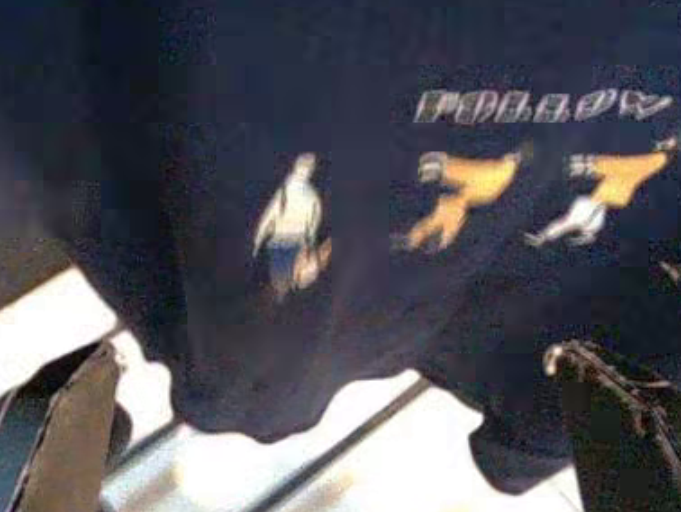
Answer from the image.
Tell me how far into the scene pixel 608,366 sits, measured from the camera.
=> 10.5 centimetres.
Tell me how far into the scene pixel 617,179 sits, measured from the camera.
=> 33.9 centimetres.
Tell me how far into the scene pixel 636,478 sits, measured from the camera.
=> 9.1 centimetres.
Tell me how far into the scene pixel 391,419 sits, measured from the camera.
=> 87.3 centimetres.
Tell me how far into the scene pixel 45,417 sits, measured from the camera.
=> 8.3 centimetres.
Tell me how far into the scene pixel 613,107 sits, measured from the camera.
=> 29.1 centimetres.
